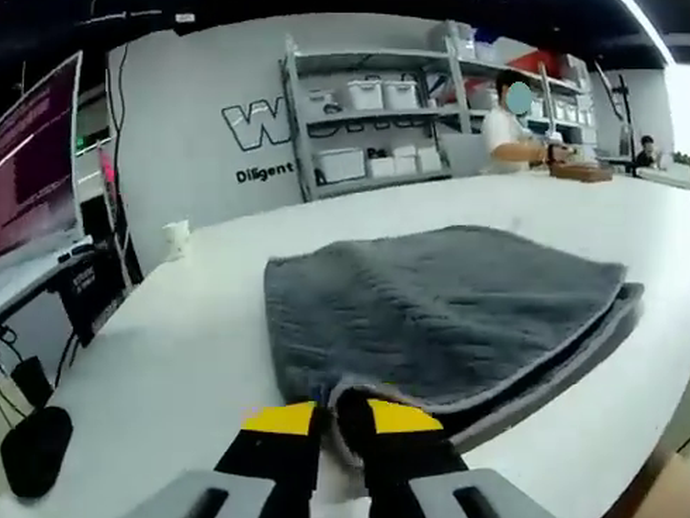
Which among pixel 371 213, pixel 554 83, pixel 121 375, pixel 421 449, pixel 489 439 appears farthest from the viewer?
pixel 554 83

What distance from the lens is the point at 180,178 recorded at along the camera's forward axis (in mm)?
2330

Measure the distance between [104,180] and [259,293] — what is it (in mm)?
2431

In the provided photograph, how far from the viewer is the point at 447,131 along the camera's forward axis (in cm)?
305.4

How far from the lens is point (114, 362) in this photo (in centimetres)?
24.3

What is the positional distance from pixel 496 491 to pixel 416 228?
0.518 metres

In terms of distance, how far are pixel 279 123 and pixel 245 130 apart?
1.054 ft

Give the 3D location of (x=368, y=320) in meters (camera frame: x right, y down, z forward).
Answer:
(0.019, 0.051, 0.245)

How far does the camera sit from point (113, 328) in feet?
1.066

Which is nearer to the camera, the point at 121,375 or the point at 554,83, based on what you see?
the point at 121,375

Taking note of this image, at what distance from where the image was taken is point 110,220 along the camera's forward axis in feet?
6.462

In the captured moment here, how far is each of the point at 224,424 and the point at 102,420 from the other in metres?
0.125

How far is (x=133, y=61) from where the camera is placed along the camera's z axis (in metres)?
1.784

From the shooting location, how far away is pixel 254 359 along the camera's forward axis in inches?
9.32

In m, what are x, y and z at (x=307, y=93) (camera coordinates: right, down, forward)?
(-0.294, -1.348, 2.152)

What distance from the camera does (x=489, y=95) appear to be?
8.191ft

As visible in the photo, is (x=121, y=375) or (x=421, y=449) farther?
(x=121, y=375)

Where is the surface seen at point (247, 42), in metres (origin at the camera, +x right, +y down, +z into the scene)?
(-0.923, -2.110, 2.222)

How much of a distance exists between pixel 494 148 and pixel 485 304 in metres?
1.592

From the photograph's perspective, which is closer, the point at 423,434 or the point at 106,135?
the point at 423,434

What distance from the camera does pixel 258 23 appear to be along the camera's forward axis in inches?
86.24

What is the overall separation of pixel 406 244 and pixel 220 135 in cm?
255.9

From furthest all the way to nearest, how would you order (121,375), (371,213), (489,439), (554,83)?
(554,83)
(371,213)
(121,375)
(489,439)
